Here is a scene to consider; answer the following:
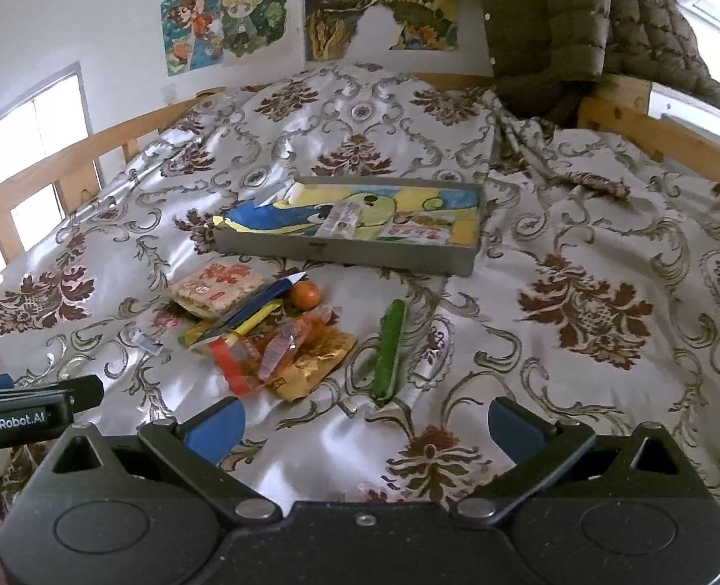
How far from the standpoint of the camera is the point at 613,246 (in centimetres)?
38.0

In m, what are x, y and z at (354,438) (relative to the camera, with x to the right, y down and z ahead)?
(-0.004, 0.104, 0.256)

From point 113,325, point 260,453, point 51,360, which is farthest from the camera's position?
point 113,325

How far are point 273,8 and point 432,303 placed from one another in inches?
49.50

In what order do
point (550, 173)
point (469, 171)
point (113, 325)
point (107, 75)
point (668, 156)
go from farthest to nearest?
point (107, 75)
point (469, 171)
point (550, 173)
point (668, 156)
point (113, 325)

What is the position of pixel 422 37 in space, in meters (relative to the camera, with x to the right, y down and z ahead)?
(0.209, -0.886, 1.071)

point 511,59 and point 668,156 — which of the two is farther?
point 511,59

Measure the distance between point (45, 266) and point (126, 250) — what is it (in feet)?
0.482

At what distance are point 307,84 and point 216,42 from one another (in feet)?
1.951

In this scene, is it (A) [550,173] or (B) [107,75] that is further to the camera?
(B) [107,75]

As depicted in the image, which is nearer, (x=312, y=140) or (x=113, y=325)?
(x=113, y=325)

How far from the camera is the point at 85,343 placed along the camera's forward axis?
1.028 feet

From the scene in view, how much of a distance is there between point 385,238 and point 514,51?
2.458 ft

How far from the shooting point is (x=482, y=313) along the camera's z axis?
36.7 cm

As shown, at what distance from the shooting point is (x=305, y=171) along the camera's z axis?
2.401 ft

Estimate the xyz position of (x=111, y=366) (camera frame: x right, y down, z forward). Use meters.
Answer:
(-0.233, 0.066, 0.292)

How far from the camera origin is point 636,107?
519mm

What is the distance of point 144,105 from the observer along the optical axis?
47.98 inches

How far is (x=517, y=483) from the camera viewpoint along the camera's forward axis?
5.8cm

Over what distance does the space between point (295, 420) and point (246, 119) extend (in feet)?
2.596

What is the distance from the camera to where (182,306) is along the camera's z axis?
0.378m

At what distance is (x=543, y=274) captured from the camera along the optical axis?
387mm

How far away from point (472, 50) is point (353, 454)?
133.8 cm
